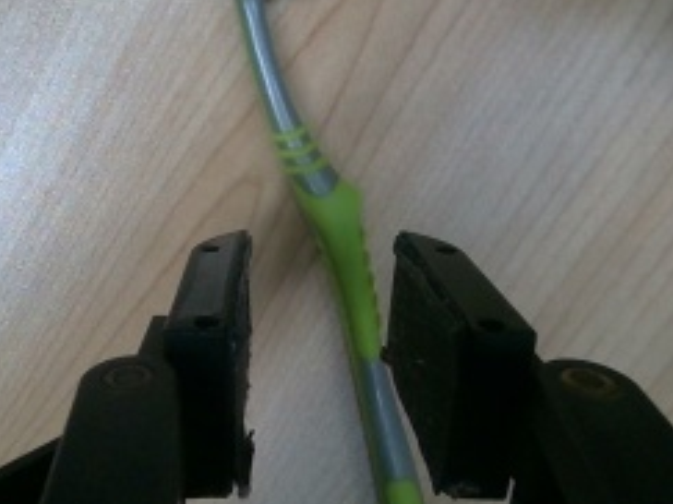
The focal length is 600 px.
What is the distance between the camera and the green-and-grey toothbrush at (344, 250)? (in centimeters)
11.7 centimeters

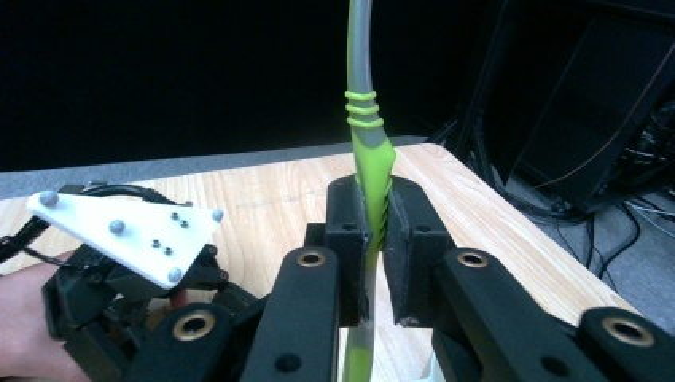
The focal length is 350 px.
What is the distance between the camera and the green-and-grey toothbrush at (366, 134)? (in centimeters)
9.4 centimeters

